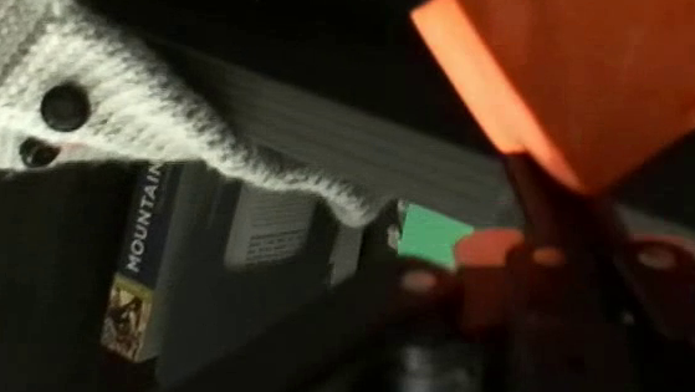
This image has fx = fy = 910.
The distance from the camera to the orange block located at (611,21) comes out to 147 mm.
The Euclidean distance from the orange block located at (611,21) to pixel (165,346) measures 492 mm.
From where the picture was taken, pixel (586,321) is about 106 mm away.
